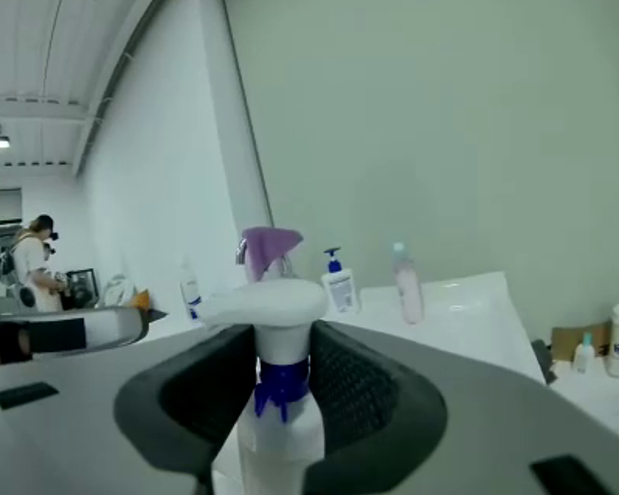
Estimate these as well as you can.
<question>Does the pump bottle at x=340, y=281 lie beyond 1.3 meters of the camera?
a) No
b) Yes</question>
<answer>a)</answer>
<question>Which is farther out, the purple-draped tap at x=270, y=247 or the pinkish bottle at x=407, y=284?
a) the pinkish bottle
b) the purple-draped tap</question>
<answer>b)</answer>
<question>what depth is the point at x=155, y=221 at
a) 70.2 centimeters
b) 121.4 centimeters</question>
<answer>b)</answer>
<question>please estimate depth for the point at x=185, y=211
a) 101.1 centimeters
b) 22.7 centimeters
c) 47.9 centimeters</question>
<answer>a)</answer>
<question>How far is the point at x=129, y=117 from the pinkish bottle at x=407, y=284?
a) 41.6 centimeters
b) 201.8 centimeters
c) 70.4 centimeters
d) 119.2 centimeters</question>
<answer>b)</answer>
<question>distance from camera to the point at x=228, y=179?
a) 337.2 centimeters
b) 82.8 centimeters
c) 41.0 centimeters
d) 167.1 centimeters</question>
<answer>b)</answer>
